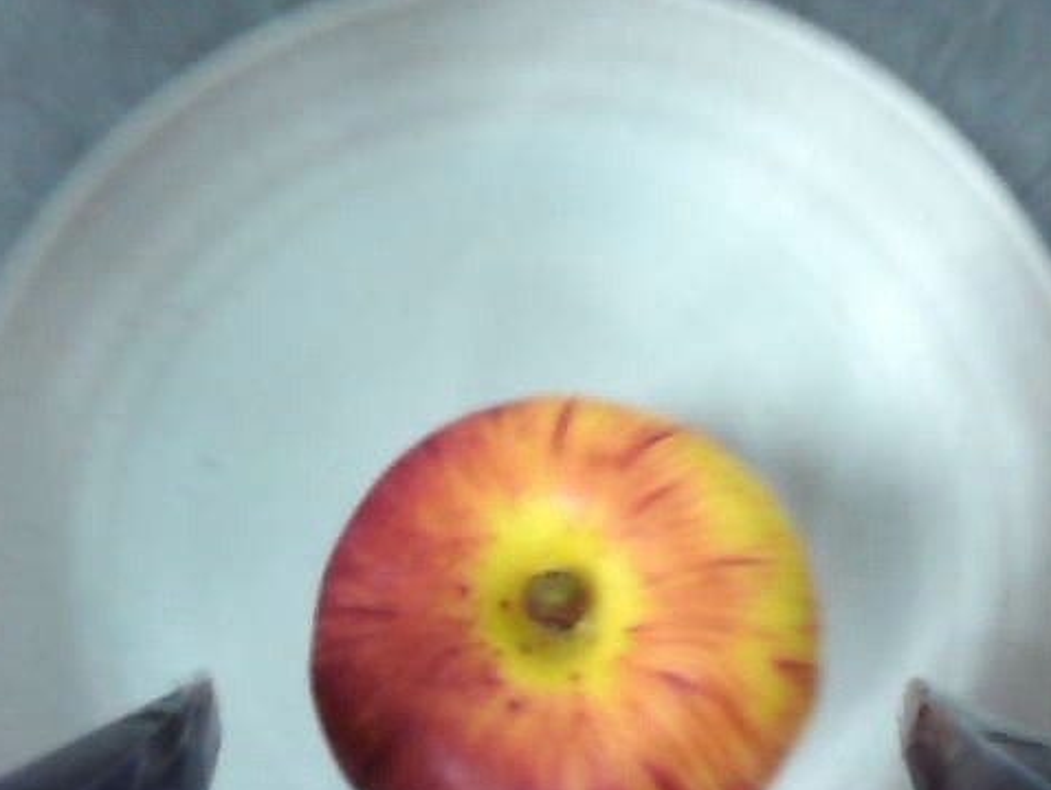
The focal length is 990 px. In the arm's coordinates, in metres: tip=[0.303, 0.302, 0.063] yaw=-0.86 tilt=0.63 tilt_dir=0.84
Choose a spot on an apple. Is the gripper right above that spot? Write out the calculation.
Apple: pixel (561, 639)
Where the gripper would land: (566, 707)
Error right in the image ≈ 0.001 m
Error up in the image ≈ 0.007 m
Image right, in the arm's axes = (cos(yaw), sin(yaw)) = (cos(-0.86), sin(-0.86)) = (0.652, -0.758)
Image up, in the arm's axes = (-sin(yaw), cos(yaw)) = (0.758, 0.652)
Move = error right * image right + error up * image up = 0.001 * (0.652, -0.758) + 0.007 * (0.758, 0.652) = (0.006, 0.004) m
Target = tip + move = (0.303, 0.302) + (0.006, 0.004) = (0.309, 0.306) m
Length of the move = sqrt(0.006^2 + 0.004^2) = 0.007 m
Lined up (within 0.02 m)? 0.007 < 0.02, so yes
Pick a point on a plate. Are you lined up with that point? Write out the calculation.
Plate: pixel (509, 212)
Where the gripper would land: (566, 707)
Error right in the image ≈ -0.017 m
Error up in the image ≈ 0.102 m
Image right, in the arm's axes = (cos(yaw), sin(yaw)) = (cos(-0.86), sin(-0.86)) = (0.652, -0.758)
Image up, in the arm's axes = (-sin(yaw), cos(yaw)) = (0.758, 0.652)
Move = error right * image right + error up * image up = -0.017 * (0.652, -0.758) + 0.102 * (0.758, 0.652) = (0.066, 0.079) m
Target = tip + move = (0.303, 0.302) + (0.066, 0.079) = (0.369, 0.381) m
Length of the move = sqrt(0.066^2 + 0.079^2) = 0.103 m
Lined up (within 0.02 m)? 0.103 >= 0.02, so no
